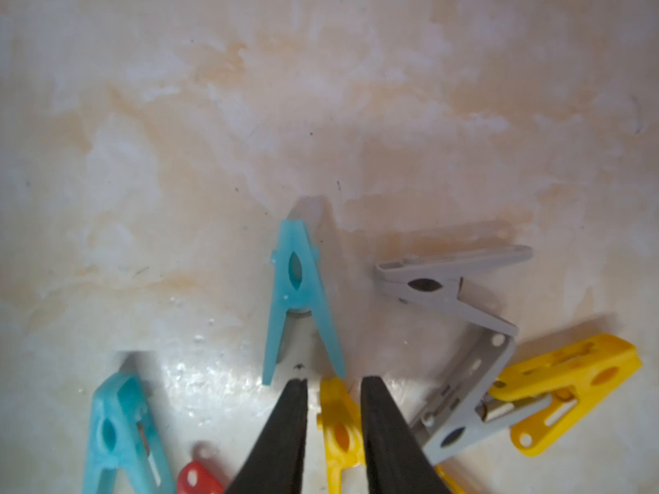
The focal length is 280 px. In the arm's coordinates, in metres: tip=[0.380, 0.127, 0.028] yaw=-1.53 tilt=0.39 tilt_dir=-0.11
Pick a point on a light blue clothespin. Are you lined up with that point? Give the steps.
Light blue clothespin: pixel (300, 299)
Where the gripper would land: (339, 383)
Gap right in the picture ≈ -0.015 m
Gap up in the picture ≈ 0.033 m
Picture right, in the arm's axes = (cos(yaw), sin(yaw)) = (cos(-1.53), sin(-1.53)) = (0.041, -0.999)
Picture up, in the arm's axes = (-sin(yaw), cos(yaw)) = (0.999, 0.041)
Move = gap right × picture right + gap up × picture up = -0.015 × (0.041, -0.999) + 0.033 × (0.999, 0.041) = (0.032, 0.016) m
Target = tip + move = (0.380, 0.127) + (0.032, 0.016) = (0.412, 0.143) m
Distance to move = √(0.032² + 0.016²) = 0.036 m
Lined up (within 0.02 m)? 0.036 ≥ 0.02, so no
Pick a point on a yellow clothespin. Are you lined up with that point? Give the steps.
Yellow clothespin: pixel (337, 422)
Where the gripper would land: (339, 383)
Gap right in the picture ≈ 0.000 m
Gap up in the picture ≈ -0.010 m
Picture right, in the arm's axes = (cos(yaw), sin(yaw)) = (cos(-1.53), sin(-1.53)) = (0.041, -0.999)
Picture up, in the arm's axes = (-sin(yaw), cos(yaw)) = (0.999, 0.041)
Move = gap right × picture right + gap up × picture up = 0.000 × (0.041, -0.999) + (-0.010) × (0.999, 0.041) = (-0.010, 0.000) m
Target = tip + move = (0.380, 0.127) + (-0.010, 0.000) = (0.370, 0.127) m
Distance to move = √((-0.010)² + 0.000²) = 0.010 m
Lined up (within 0.02 m)? 0.010 < 0.02, so yes
